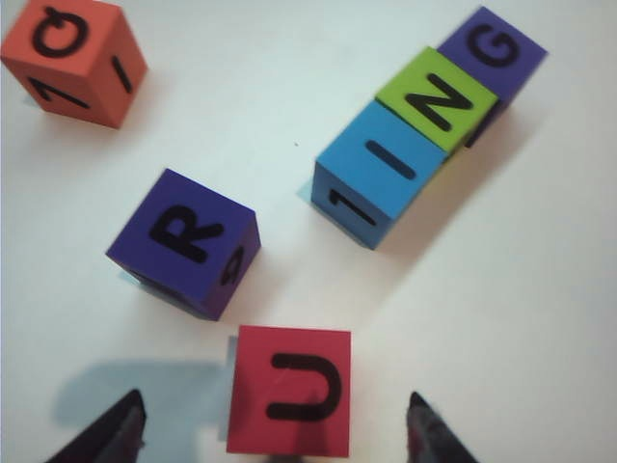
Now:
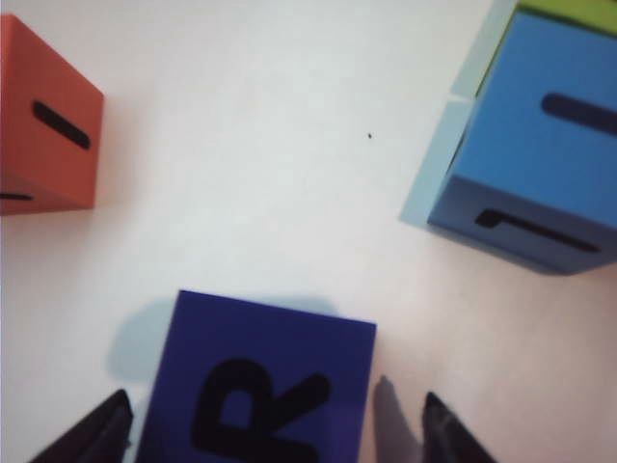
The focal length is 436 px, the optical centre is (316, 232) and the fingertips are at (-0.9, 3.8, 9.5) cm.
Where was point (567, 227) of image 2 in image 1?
[361, 205]
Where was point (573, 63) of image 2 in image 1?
[387, 131]
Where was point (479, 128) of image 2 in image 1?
[336, 145]
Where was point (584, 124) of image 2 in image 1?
[381, 159]
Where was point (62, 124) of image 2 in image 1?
[122, 74]
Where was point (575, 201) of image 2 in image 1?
[363, 190]
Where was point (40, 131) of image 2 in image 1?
[110, 73]
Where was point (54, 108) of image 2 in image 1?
[121, 63]
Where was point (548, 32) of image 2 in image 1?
[383, 113]
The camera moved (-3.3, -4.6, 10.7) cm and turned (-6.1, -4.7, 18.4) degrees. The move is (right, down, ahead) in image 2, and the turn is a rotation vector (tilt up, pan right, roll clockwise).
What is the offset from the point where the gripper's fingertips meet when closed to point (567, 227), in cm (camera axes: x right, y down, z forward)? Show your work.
Match in image 1: (361, 205)
Lens distortion: small
Without the rotation = (361, 205) rotated by (6.1, 4.7, -18.4) degrees = (379, 139)
Shift in x = 379 - 567 = -188 px
Pixels from centre = 379 - 316 = 63 px
Depth = (focal length * move right - pixels from centre * move ahead) / shift = (436 * (-3.3) - 63 * 10.7) / (-188) = (-1438.8 - 674.1) / (-188) = -2112.9 / (-188) = 11.2 cm
Right of the camera = (x - centre x) * depth / focal length = (567 - 316) * 11.2 / 436 = 6.4 cm
Down from the camera = (y - centre y) * depth / focal length = (227 - 232) * 11.2 / 436 = -0.1 cm
From the fingertips = (right, down, depth) - fingertips = (6.4, -0.1, 11.2) - (-0.9, 3.8, 9.5) = (7.3, -3.9, 1.7) cm
If I closed now, would that point be between the fingertips? no
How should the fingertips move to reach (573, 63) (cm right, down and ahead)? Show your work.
Match in image 1: (387, 131)
Lens distortion: small
Without the rotation = (387, 131) rotated by (6.1, 4.7, -18.4) degrees = (382, 55)
Shift in x = 382 - 573 = -191 px
Pixels from centre = 382 - 316 = 66 px
Depth = (focal length * move right - pixels from centre * move ahead) / shift = (436 * (-3.3) - 66 * 10.7) / (-191) = (-1438.8 - 706.2) / (-191) = -2145 / (-191) = 11.2 cm
Right of the camera = (x - centre x) * depth / focal length = (573 - 316) * 11.2 / 436 = 6.6 cm
Down from the camera = (y - centre y) * depth / focal length = (63 - 232) * 11.2 / 436 = -4.3 cm
From the fingertips = (right, down, depth) - fingertips = (6.6, -4.3, 11.2) - (-0.9, 3.8, 9.5) = (7.5, -8.1, 1.7) cm
If I closed now, would that point be between the fingertips? no
